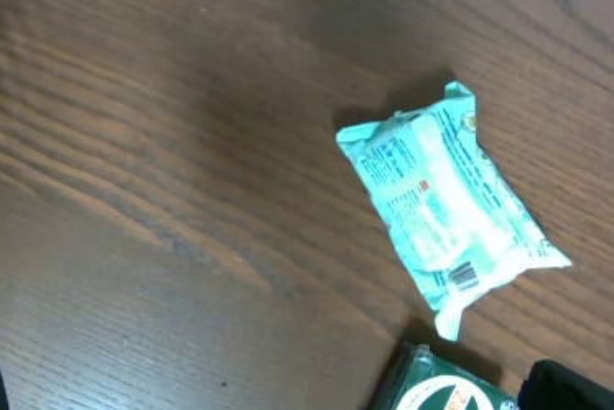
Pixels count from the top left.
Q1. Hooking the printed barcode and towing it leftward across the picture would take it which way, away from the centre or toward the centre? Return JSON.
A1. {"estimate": "toward the centre"}

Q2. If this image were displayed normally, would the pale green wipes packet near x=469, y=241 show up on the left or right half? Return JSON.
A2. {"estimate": "right"}

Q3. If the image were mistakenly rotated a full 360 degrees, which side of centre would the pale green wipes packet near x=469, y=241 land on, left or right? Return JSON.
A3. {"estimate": "right"}

